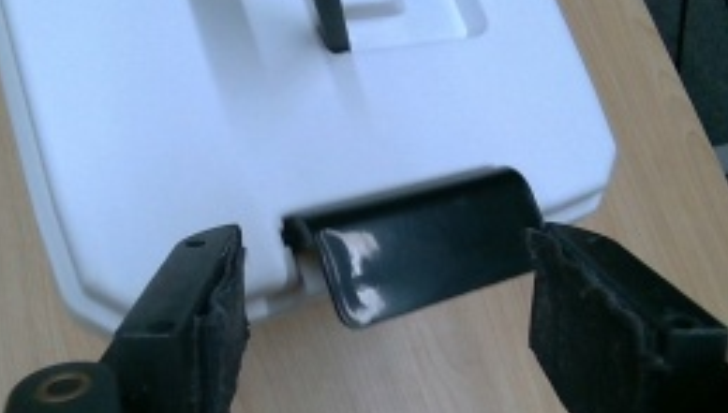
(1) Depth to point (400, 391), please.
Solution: 30.7 centimeters
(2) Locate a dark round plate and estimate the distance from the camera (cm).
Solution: No dark round plate in view
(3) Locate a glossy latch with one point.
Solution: (423, 259)
